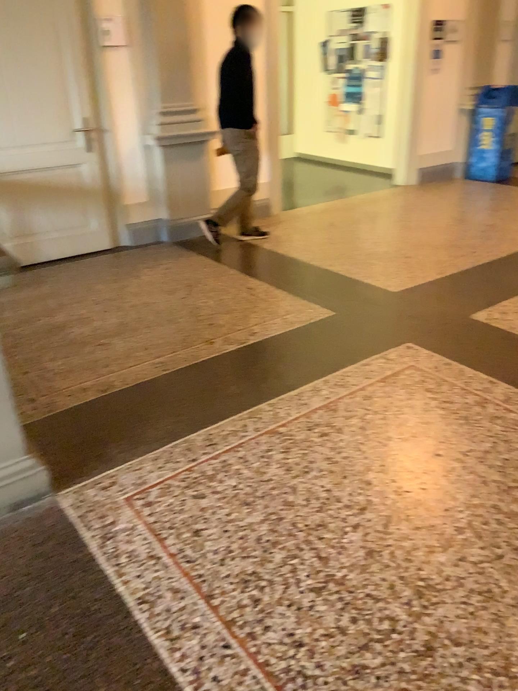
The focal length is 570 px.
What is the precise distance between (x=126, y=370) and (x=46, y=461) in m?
0.79

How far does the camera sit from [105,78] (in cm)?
459

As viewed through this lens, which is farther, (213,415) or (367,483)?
(213,415)

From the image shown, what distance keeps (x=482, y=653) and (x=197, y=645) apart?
30.2 inches

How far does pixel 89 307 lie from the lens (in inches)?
151

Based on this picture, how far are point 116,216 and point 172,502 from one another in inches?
137

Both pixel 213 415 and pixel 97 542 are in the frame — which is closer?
pixel 97 542

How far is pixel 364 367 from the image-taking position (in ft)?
9.66

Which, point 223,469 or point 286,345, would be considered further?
point 286,345

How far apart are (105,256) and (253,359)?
2.38 metres

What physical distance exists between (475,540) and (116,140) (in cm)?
423

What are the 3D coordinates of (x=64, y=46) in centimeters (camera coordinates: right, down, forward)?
(-143, -217, 426)

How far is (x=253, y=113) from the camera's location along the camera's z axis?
14.8 feet

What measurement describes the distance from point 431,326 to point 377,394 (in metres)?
0.85

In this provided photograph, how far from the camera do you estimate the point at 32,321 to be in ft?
12.1

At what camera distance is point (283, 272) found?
4336mm

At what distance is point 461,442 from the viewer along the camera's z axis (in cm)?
235

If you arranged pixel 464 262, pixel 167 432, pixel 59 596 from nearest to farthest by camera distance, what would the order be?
pixel 59 596 < pixel 167 432 < pixel 464 262

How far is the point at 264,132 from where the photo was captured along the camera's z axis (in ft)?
15.2

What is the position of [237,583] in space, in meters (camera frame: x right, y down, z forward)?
(-0.06, 0.75, 1.75)

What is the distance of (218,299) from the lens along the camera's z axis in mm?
3879

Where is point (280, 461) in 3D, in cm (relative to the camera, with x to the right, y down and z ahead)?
(9, 49, 229)

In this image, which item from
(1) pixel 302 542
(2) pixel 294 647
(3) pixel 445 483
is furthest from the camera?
(3) pixel 445 483
